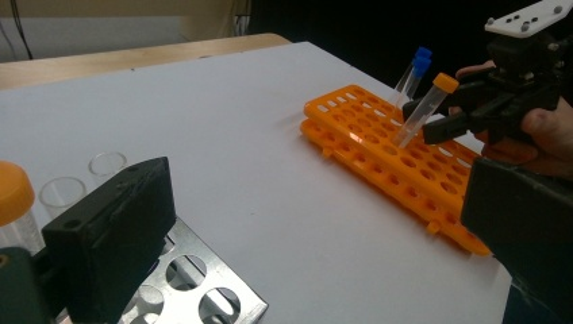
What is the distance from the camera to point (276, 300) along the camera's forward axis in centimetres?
21.5

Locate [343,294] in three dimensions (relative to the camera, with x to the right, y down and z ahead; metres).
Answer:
(0.046, 0.105, 0.232)

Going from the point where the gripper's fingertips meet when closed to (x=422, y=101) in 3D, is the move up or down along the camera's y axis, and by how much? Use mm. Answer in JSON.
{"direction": "up", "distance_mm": 63}

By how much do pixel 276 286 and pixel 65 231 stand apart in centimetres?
19.2

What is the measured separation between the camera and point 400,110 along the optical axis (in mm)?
384

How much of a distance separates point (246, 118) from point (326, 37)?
111.7 centimetres

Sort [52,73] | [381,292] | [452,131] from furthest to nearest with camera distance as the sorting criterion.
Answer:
1. [52,73]
2. [452,131]
3. [381,292]

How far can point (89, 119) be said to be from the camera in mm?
311

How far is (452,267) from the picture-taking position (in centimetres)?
27.7

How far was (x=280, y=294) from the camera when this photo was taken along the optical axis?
0.220 meters

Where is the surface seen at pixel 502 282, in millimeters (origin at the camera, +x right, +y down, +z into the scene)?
(206, 115, 277)

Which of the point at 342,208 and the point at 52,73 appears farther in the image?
the point at 52,73

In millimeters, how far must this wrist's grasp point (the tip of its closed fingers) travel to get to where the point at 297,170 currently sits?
218

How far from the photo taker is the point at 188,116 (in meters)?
0.357

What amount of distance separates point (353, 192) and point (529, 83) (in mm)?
193

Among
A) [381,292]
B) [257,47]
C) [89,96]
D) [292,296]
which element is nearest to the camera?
[292,296]

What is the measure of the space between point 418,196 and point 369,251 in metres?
0.088

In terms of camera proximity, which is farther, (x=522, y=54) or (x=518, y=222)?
(x=522, y=54)

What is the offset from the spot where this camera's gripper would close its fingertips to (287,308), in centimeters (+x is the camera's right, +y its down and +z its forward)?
(-0.9, 10.5, 10.1)

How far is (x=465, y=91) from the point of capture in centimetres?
31.3

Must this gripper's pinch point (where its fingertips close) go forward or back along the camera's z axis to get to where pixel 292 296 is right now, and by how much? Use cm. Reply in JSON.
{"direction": "forward", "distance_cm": 10.9}

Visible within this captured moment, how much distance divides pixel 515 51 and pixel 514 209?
26.2 centimetres

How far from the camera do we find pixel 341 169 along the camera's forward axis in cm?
34.8

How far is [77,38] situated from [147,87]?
1.878 meters

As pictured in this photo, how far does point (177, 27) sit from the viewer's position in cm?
223.6

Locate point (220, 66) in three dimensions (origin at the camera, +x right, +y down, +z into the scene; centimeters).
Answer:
(-10.5, -15.4, 47.3)

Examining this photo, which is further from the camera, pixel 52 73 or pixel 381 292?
pixel 52 73
